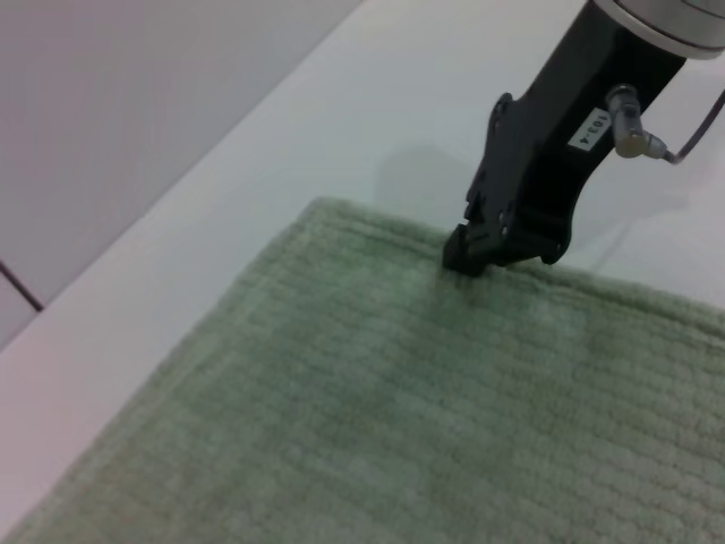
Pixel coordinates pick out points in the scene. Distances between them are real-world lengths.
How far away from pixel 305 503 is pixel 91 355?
16.4 centimetres

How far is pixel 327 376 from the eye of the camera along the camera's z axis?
33.1 cm

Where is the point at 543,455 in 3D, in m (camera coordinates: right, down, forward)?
(0.076, 0.073, 0.282)

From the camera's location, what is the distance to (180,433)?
13.00 inches

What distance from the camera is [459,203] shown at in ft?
1.283

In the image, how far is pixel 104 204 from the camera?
0.433 m

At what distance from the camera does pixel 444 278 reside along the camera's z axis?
356 mm

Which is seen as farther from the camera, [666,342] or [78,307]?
[78,307]

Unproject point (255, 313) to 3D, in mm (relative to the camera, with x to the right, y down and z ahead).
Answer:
(-53, 21, 371)

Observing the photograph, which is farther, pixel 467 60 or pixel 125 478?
pixel 467 60

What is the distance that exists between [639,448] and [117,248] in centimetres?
32.3

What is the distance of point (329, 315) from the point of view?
357 mm

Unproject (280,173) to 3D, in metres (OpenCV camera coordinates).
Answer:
(-0.049, -0.066, 0.451)

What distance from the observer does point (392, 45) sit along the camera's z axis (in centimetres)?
51.7

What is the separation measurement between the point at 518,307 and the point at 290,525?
0.144 meters

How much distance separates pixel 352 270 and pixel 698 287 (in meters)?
0.168

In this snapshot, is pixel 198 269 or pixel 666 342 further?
pixel 198 269

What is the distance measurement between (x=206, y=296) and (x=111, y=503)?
0.402 feet

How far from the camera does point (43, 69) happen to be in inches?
14.93

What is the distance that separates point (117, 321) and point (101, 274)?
46mm

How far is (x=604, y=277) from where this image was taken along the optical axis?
335mm
